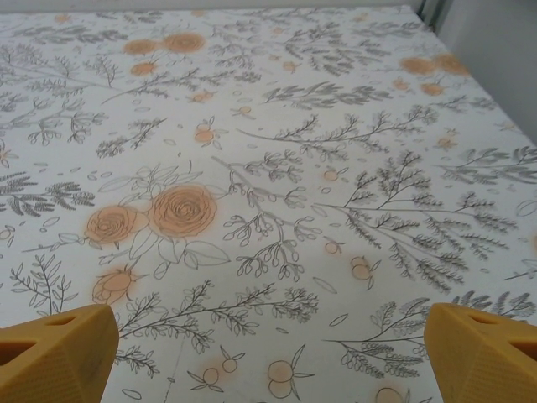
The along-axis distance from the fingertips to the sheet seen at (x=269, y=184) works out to 12.7 cm.
